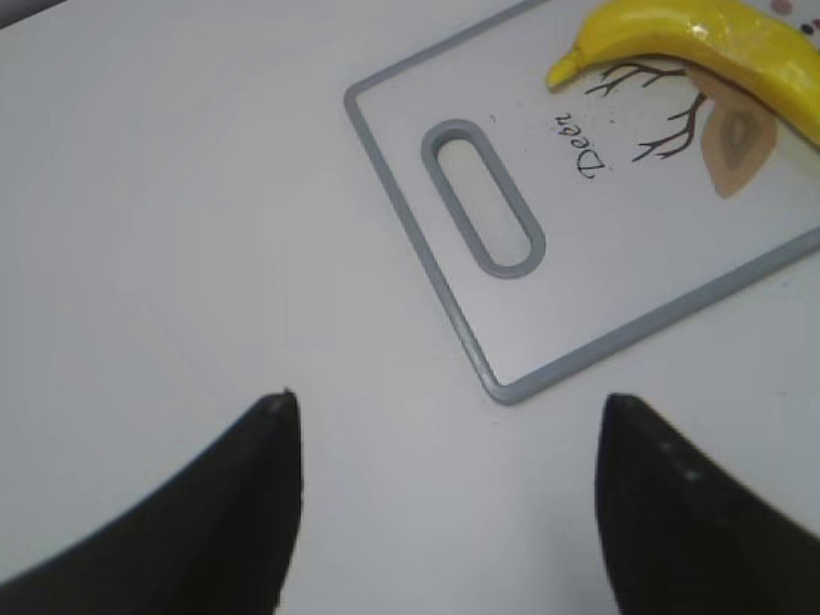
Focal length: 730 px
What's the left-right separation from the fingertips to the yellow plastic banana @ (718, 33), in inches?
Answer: Roughly 6 in to the right for the yellow plastic banana @ (718, 33).
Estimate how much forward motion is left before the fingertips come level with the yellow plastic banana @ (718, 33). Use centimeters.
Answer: About 31 cm along the axis.
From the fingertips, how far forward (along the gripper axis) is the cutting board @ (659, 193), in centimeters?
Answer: Something like 28 cm.
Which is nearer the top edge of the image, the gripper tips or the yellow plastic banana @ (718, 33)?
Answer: The yellow plastic banana @ (718, 33) is closer to the top edge than the gripper tips.
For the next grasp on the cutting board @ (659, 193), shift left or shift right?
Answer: I'd say right.
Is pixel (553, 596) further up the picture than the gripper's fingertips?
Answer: No.
